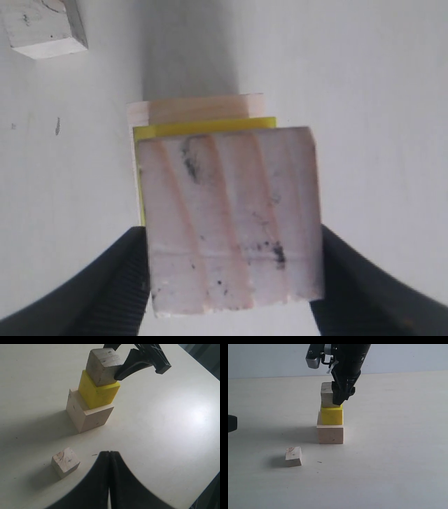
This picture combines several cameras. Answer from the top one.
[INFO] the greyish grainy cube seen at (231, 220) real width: 0.052 m.
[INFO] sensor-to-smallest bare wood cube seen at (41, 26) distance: 0.241 m.
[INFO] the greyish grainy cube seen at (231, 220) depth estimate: 0.102 m.
